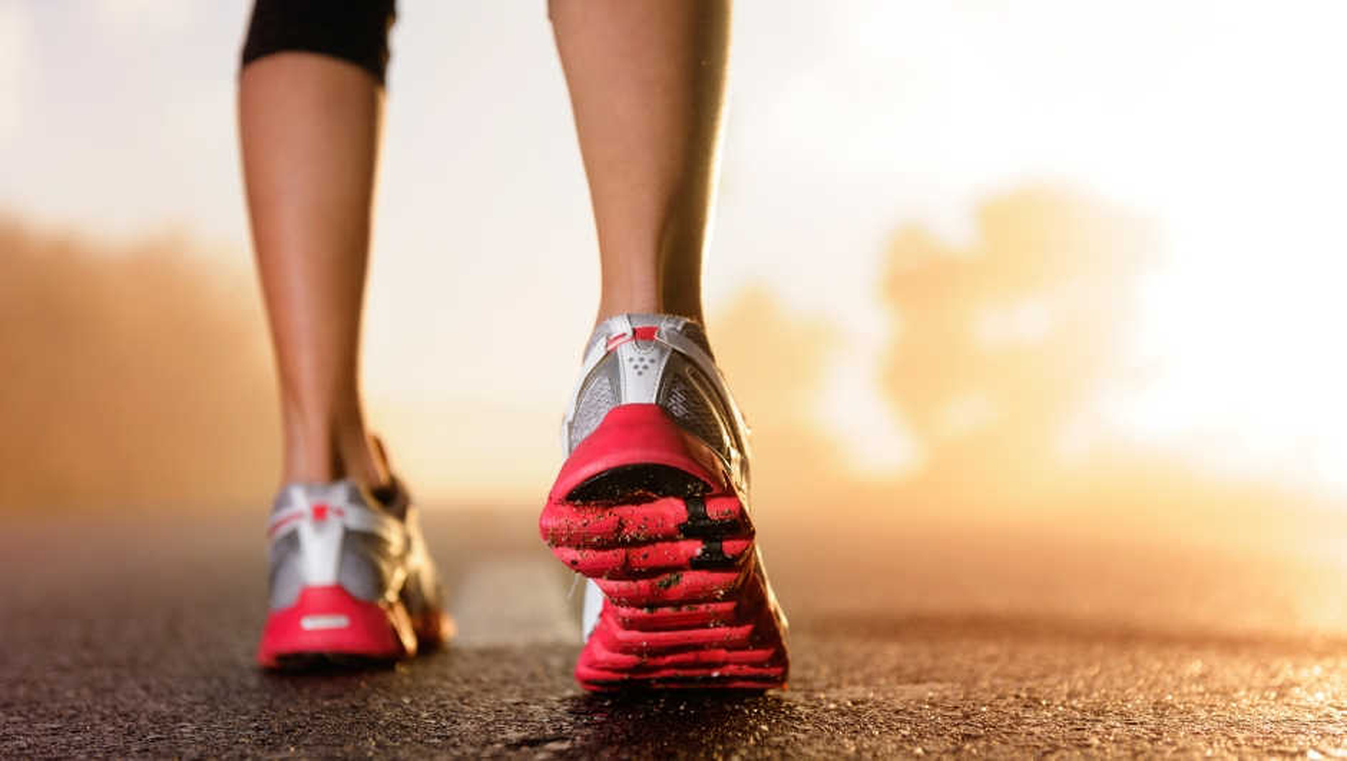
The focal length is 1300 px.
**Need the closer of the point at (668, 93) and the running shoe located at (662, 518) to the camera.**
the running shoe located at (662, 518)

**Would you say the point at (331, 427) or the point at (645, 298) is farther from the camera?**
the point at (331, 427)

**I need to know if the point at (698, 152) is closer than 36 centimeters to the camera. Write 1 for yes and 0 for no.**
0

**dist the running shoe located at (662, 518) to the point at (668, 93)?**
26 centimeters

